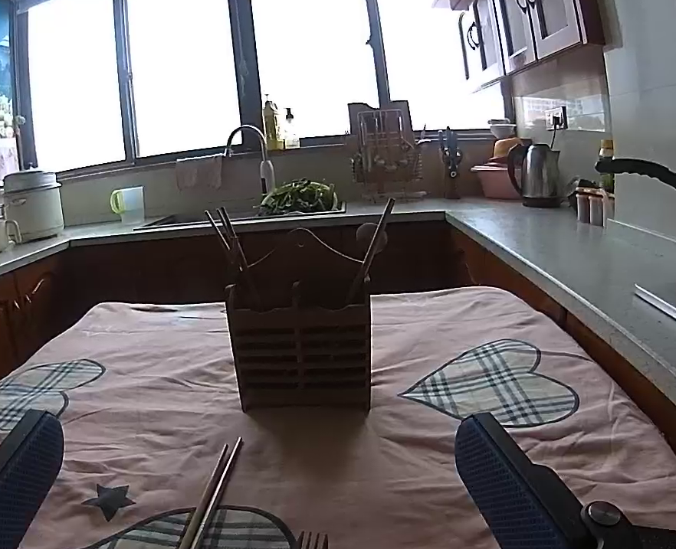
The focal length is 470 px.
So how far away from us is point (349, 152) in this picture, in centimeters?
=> 192 centimeters.
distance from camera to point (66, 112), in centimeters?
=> 223 centimeters from the camera.
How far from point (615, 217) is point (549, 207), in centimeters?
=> It's about 55 centimeters.
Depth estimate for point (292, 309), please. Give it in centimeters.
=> Somewhere near 47 centimeters.
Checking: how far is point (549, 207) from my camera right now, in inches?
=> The depth is 61 inches.
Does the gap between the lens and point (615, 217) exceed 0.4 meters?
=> yes
